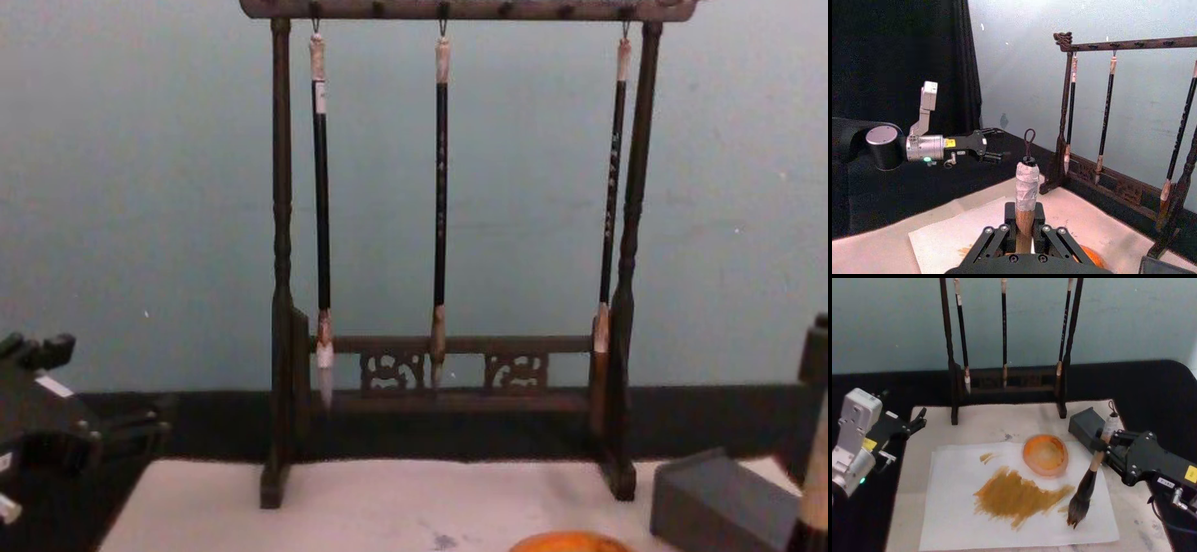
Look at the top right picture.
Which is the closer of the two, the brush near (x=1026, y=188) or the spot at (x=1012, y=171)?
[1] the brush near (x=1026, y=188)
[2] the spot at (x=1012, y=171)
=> [1]
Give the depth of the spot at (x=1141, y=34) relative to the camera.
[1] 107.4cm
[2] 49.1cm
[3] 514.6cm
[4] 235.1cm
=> [2]
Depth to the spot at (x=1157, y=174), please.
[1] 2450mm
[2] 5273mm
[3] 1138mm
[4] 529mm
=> [4]
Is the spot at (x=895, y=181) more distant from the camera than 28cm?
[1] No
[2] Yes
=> [2]
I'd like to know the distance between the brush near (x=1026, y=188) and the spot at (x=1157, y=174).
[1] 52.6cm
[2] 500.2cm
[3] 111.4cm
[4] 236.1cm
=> [1]
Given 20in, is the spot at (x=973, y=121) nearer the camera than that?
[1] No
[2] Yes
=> [1]
